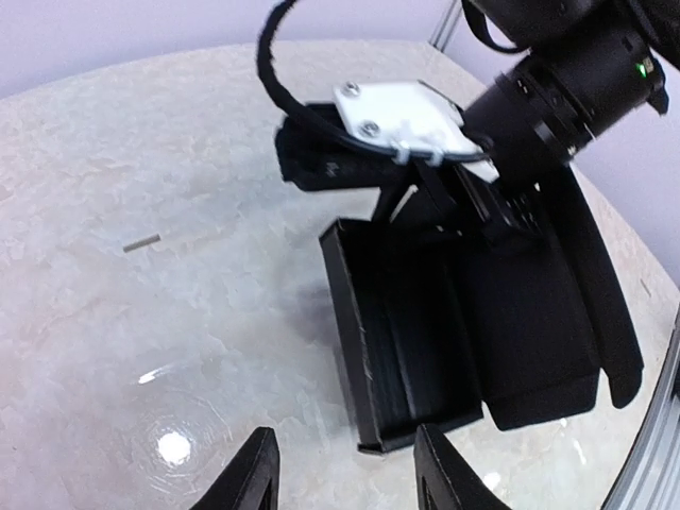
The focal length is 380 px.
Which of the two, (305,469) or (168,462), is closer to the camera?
(168,462)

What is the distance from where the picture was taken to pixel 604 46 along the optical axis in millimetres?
117

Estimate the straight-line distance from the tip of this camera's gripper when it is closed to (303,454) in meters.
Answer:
0.134

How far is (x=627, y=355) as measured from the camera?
14.7 cm

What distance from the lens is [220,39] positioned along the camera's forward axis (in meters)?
0.469

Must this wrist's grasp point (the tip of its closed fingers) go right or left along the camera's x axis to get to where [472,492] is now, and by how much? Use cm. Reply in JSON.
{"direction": "right", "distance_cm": 2.4}

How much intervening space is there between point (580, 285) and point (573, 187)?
53 millimetres

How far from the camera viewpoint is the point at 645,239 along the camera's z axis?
1.775 feet

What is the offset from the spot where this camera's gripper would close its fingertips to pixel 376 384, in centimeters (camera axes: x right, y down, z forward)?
(1.8, 1.7, 9.6)

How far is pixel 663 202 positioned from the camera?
0.492 meters

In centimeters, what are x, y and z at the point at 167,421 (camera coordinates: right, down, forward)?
(-10.4, 9.9, 19.4)

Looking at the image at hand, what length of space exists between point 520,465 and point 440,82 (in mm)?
573

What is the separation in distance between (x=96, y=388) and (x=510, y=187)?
0.870ft

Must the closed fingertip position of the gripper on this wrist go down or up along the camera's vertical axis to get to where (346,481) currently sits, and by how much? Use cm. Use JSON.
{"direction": "down", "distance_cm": 8.8}

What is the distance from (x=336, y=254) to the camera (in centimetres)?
21.6

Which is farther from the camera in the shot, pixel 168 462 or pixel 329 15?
pixel 329 15

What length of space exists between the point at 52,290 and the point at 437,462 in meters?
0.269

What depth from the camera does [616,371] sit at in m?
0.150

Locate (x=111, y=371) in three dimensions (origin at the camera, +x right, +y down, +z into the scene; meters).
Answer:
(-0.145, 0.073, 0.199)

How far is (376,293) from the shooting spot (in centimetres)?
21.7

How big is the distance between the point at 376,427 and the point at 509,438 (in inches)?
5.43

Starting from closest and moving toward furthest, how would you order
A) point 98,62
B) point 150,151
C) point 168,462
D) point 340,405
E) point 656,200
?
1. point 168,462
2. point 340,405
3. point 150,151
4. point 98,62
5. point 656,200

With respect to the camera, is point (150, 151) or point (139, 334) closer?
point (139, 334)

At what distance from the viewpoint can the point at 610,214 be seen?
505 millimetres

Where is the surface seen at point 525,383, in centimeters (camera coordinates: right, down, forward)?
(10.4, 7.2, 18.7)

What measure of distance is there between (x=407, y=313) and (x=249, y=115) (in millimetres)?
285

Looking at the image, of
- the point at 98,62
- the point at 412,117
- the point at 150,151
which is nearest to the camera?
the point at 412,117
